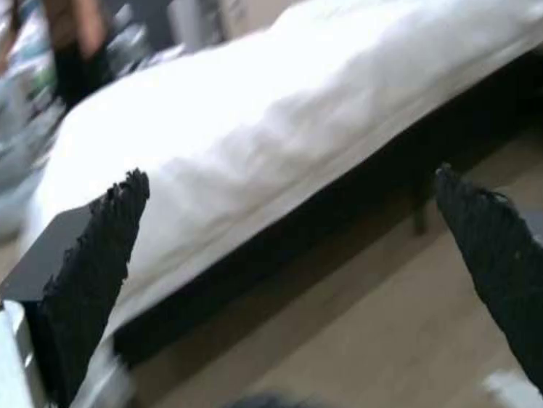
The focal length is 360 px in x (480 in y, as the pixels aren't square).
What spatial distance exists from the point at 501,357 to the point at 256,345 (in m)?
0.618

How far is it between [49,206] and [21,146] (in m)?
2.167

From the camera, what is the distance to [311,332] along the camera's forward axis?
1032 millimetres

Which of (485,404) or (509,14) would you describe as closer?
(485,404)

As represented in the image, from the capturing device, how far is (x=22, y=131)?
7.800 ft

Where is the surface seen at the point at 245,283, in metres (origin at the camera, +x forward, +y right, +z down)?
(0.893, -0.066, 0.150)

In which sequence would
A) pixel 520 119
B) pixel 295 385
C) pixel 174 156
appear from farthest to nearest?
pixel 520 119 > pixel 295 385 > pixel 174 156

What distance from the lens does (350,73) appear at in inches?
34.05

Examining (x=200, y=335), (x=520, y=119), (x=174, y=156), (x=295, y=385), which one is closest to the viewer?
(x=174, y=156)

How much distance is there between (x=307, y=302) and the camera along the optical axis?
3.688 feet

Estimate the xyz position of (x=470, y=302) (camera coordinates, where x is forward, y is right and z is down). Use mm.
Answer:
(950, 531, 197)

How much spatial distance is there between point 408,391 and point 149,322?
0.601m

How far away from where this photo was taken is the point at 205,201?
741mm

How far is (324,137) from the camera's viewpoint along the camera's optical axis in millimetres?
846

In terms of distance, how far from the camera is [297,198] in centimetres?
85.5

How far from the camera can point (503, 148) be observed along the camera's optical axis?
1.505 m

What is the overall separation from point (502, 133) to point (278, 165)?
131.7 centimetres

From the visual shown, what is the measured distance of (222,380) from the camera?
3.224ft

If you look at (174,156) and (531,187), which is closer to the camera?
(174,156)

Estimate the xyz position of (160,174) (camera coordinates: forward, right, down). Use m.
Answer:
(0.701, -0.223, -0.044)

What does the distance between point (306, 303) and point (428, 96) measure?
0.588 m

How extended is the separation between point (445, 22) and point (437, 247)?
1.709ft
